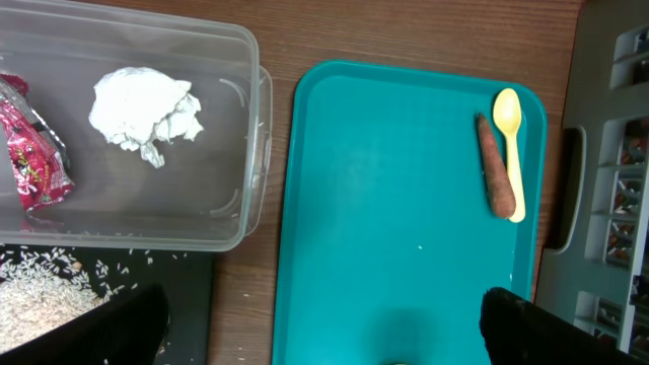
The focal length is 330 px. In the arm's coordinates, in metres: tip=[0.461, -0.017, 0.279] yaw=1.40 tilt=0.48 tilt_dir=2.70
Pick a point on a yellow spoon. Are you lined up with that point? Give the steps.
Yellow spoon: pixel (512, 142)
Going straight down, the gripper lands at: (289, 213)
Gap right in the picture ≈ 0.262 m
Gap up in the picture ≈ 0.086 m
Picture right, in the arm's axes = (cos(yaw), sin(yaw)) = (cos(1.40), sin(1.40)) = (0.170, 0.985)
Picture up, in the arm's axes = (-sin(yaw), cos(yaw)) = (-0.985, 0.170)
Move = gap right × picture right + gap up × picture up = 0.262 × (0.170, 0.985) + 0.086 × (-0.985, 0.170) = (-0.040, 0.273) m
New position = tip + move = (0.461, -0.017) + (-0.040, 0.273) = (0.421, 0.256) m
Length of the move = √((-0.040)² + 0.273²) = 0.276 m
Lined up (within 0.02 m)? 0.276 ≥ 0.02, so no
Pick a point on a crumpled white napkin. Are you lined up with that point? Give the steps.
Crumpled white napkin: pixel (142, 110)
Going straight down, the gripper lands at: (289, 213)
Gap right in the picture ≈ -0.141 m
Gap up in the picture ≈ 0.102 m
Picture right, in the arm's axes = (cos(yaw), sin(yaw)) = (cos(1.40), sin(1.40)) = (0.170, 0.985)
Picture up, in the arm's axes = (-sin(yaw), cos(yaw)) = (-0.985, 0.170)
Move = gap right × picture right + gap up × picture up = -0.141 × (0.170, 0.985) + 0.102 × (-0.985, 0.170) = (-0.124, -0.122) m
New position = tip + move = (0.461, -0.017) + (-0.124, -0.122) = (0.337, -0.139) m
Length of the move = √((-0.124)² + (-0.122)²) = 0.174 m
Lined up (within 0.02 m)? 0.174 ≥ 0.02, so no
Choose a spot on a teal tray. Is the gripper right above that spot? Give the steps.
Teal tray: pixel (394, 203)
Going straight down, the gripper lands at: (289, 213)
Gap right in the picture ≈ 0.122 m
Gap up in the picture ≈ 0.012 m
Picture right, in the arm's axes = (cos(yaw), sin(yaw)) = (cos(1.40), sin(1.40)) = (0.170, 0.985)
Picture up, in the arm's axes = (-sin(yaw), cos(yaw)) = (-0.985, 0.170)
Move = gap right × picture right + gap up × picture up = 0.122 × (0.170, 0.985) + 0.012 × (-0.985, 0.170) = (0.009, 0.122) m
New position = tip + move = (0.461, -0.017) + (0.009, 0.122) = (0.470, 0.105) m
Length of the move = √(0.009² + 0.122²) = 0.122 m
Lined up (within 0.02 m)? 0.122 ≥ 0.02, so no
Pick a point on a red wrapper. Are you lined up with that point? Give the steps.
Red wrapper: pixel (29, 152)
Going straight down, the gripper lands at: (289, 213)
Gap right in the picture ≈ -0.244 m
Gap up in the picture ≈ 0.060 m
Picture right, in the arm's axes = (cos(yaw), sin(yaw)) = (cos(1.40), sin(1.40)) = (0.170, 0.985)
Picture up, in the arm's axes = (-sin(yaw), cos(yaw)) = (-0.985, 0.170)
Move = gap right × picture right + gap up × picture up = -0.244 × (0.170, 0.985) + 0.060 × (-0.985, 0.170) = (-0.101, -0.230) m
New position = tip + move = (0.461, -0.017) + (-0.101, -0.230) = (0.360, -0.247) m
Length of the move = √((-0.101)² + (-0.230)²) = 0.251 m
Lined up (within 0.02 m)? 0.251 ≥ 0.02, so no
